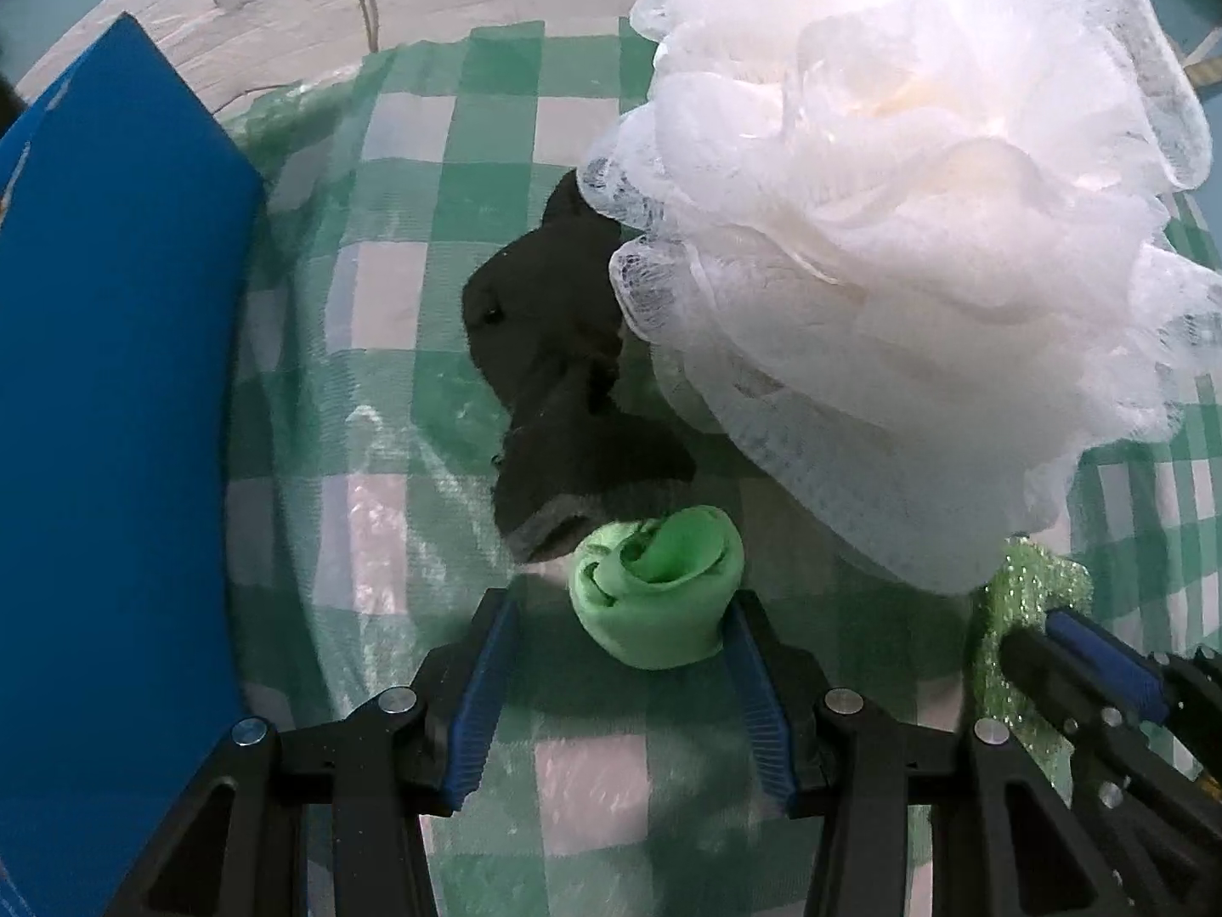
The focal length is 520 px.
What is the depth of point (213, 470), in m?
0.14
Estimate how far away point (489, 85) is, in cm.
14.9
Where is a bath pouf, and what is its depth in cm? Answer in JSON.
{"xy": [919, 234], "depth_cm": 5.4}
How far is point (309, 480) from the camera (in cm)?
12.3
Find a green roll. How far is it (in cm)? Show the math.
Location: (659, 593)
Edge pixels: (574, 610), (742, 575)
Apparent size = sqrt((742 - 574)^2 + (610 - 575)^2) = 172 px
True size ≈ 3.7 cm
Depth = focal length * true size / apparent size = 520 * 3.7 / 172 = 11.2 cm
